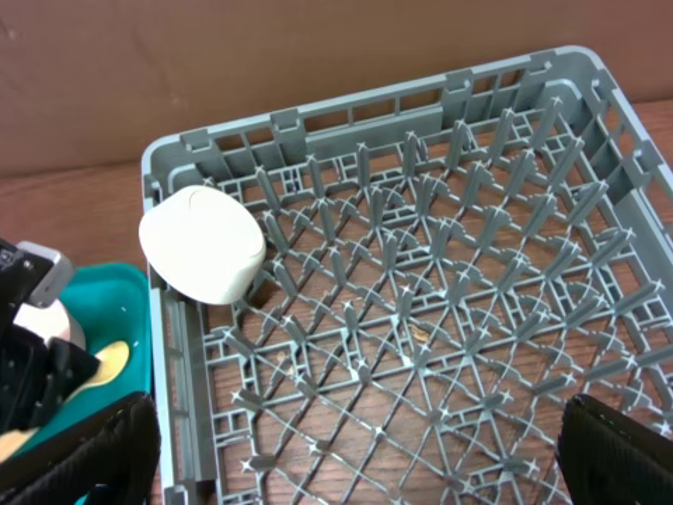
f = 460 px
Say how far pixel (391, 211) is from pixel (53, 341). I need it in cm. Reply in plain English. I'd say 33.8 cm.
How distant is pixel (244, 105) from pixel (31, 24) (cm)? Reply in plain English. Roughly 20.1 cm.
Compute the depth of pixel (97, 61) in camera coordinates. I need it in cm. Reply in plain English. Maybe 44.5 cm.
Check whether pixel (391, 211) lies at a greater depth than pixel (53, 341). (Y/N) Y
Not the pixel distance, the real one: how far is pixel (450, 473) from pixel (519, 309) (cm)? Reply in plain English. That's roughly 16.9 cm.
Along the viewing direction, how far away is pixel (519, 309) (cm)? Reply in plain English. Roughly 44.8 cm from the viewpoint.
